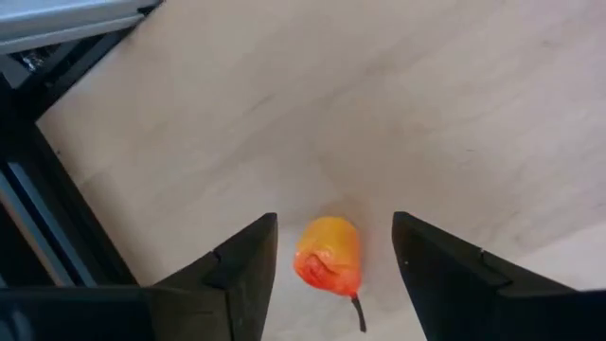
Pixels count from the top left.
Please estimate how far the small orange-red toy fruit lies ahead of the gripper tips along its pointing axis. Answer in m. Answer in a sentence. Along where the gripper points, the separation between its tips and the small orange-red toy fruit is 0.009 meters.
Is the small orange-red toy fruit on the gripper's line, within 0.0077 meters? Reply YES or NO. NO
